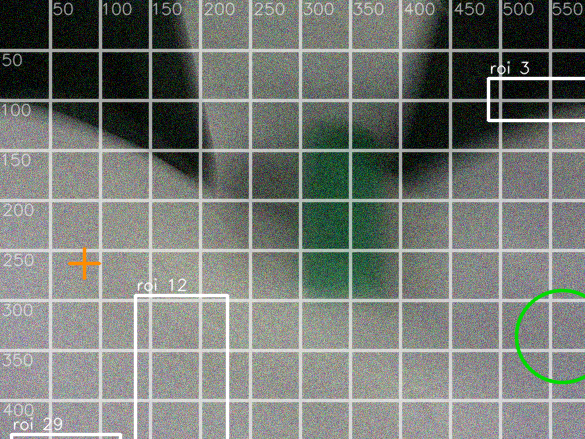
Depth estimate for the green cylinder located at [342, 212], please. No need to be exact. Maybe 13 centimeters.
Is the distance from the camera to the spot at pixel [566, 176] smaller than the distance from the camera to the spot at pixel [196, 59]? yes
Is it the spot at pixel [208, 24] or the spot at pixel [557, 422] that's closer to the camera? The spot at pixel [557, 422] is the nearer one.
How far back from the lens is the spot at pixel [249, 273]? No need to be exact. I'd estimate 15 centimeters.
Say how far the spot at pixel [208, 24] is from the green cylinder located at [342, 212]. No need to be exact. Close to 14 centimeters.
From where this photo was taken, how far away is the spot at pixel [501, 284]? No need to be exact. It's 13 centimeters away.
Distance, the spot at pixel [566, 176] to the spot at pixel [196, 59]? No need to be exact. The distance is about 18 centimeters.
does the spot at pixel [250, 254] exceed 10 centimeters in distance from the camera yes
